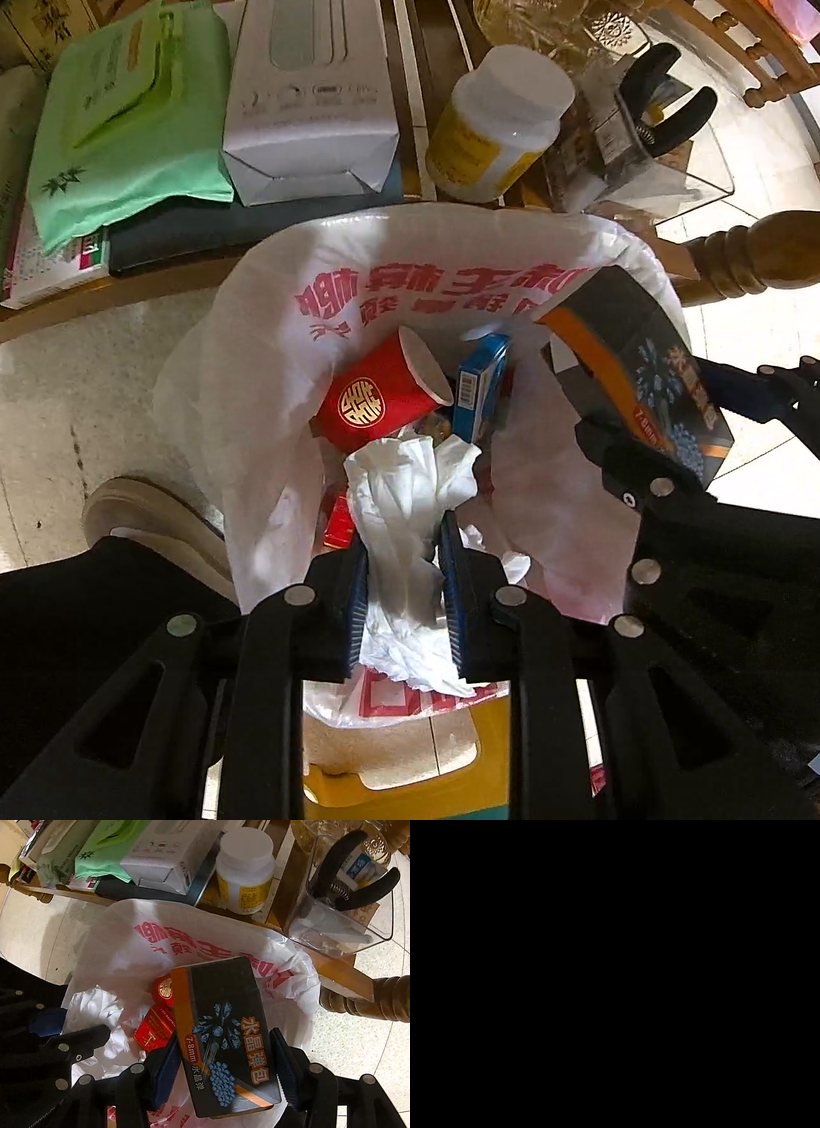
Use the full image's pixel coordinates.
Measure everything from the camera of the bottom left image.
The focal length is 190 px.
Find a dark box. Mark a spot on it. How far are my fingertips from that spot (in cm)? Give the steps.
Where the fingertips would meet: pixel (229, 1038), depth ≈ 12.9 cm
Dark box: pixel (224, 1031), depth ≈ 10.0 cm
Forward = object depth - fingertip depth = 10.0 - 12.9 = -2.9 cm
Right of the fingertips ≈ -0.3 cm
Down from the fingertips ≈ -1.2 cm
Straight-line distance = √(forward² + right² + down²) = √((-2.9)² + (-0.3)² + (-1.2)²) = 3.2 cm
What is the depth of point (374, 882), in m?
0.108
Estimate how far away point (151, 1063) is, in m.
0.081
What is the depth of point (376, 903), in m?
0.116
